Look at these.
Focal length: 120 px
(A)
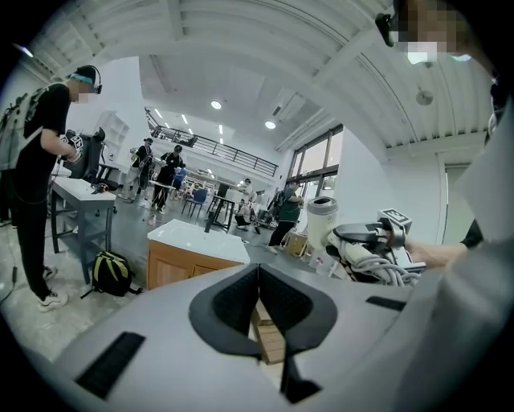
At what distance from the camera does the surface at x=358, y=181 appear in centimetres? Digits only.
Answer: 219
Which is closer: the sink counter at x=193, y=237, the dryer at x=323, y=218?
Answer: dryer
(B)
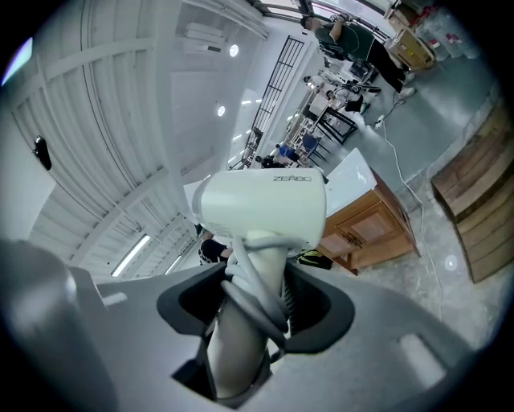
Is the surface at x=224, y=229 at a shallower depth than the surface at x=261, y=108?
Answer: yes
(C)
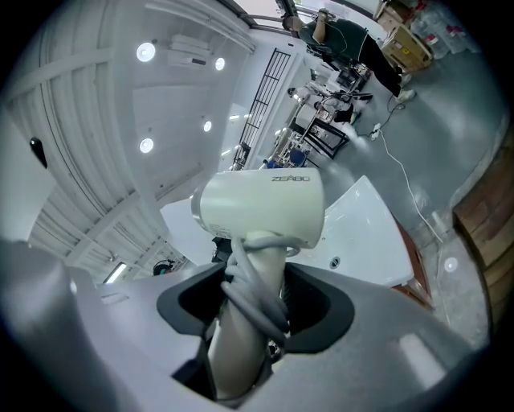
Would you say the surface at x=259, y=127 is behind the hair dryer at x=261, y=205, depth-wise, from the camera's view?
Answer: yes
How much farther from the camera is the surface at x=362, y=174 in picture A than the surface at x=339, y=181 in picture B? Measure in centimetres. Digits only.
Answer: 148
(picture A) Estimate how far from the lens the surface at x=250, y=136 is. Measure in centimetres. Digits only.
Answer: 663
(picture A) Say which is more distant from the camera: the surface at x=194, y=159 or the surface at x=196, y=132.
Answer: surface at x=196, y=132
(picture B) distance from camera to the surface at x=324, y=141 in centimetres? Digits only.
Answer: 362
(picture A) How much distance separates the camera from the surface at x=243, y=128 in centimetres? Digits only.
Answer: 635
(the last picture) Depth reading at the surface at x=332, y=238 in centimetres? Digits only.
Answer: 42
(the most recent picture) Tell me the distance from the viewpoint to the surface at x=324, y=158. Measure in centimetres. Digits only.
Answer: 258
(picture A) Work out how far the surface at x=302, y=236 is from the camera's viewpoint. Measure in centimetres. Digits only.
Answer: 260
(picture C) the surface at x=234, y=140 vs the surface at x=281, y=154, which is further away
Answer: surface at x=234, y=140
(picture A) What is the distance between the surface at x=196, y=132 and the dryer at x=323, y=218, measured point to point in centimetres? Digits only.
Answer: 944
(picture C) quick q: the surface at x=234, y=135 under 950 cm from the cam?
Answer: yes
